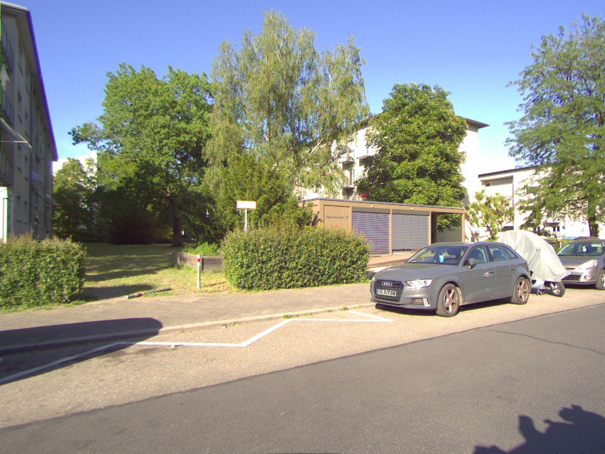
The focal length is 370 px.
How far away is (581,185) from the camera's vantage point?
28.9m

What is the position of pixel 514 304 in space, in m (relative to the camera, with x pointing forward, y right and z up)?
(8.03, 4.61, -1.62)

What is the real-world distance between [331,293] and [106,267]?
29.0ft

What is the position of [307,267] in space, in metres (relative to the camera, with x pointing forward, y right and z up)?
(11.02, 0.14, -1.15)

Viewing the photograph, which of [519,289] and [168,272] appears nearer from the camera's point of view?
[519,289]

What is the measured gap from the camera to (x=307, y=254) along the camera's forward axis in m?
11.0

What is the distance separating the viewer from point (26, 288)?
765 cm

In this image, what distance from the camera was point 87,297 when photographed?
330 inches

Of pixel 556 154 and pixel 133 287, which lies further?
pixel 556 154

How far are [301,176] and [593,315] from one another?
17340mm

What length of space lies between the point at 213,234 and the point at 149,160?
1818 cm

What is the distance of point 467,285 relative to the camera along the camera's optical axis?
7.51 m

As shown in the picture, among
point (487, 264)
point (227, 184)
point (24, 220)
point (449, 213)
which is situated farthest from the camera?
point (449, 213)

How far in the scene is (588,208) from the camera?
82.5 ft

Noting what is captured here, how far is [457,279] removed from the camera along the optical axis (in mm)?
7395

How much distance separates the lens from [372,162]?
98.8 ft

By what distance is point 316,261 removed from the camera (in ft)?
36.9

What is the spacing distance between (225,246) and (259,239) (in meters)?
0.98

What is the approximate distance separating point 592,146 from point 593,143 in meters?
0.29

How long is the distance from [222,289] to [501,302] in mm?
6788

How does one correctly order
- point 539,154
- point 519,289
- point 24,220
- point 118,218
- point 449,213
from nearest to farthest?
point 519,289 → point 24,220 → point 449,213 → point 539,154 → point 118,218

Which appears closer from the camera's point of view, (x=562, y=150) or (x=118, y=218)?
(x=562, y=150)

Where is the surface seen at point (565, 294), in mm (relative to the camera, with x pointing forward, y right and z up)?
(9389, 6700, -1659)
